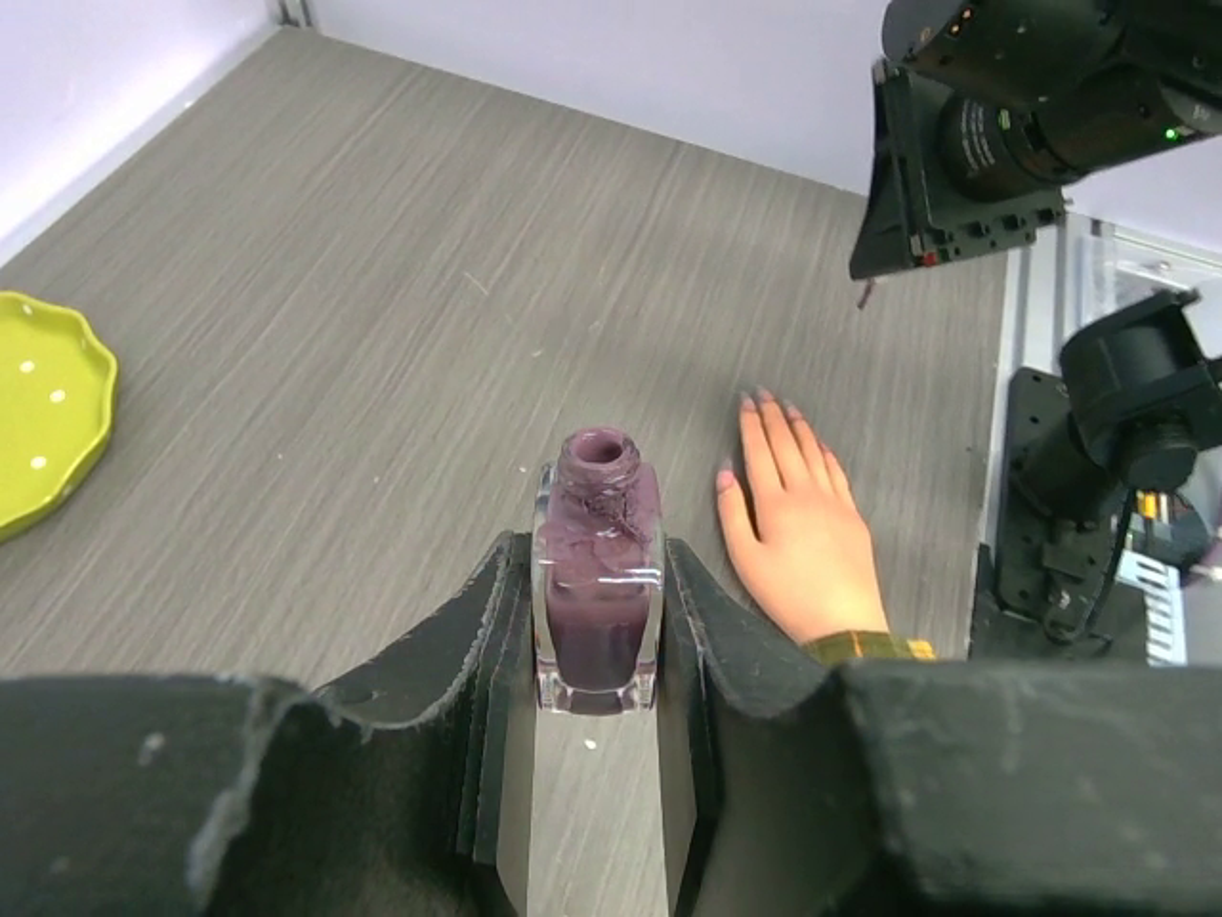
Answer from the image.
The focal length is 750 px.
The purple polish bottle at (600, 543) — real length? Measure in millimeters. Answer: 46
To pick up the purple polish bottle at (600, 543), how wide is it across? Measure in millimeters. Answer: 19
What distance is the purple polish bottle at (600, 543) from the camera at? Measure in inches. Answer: 4.4
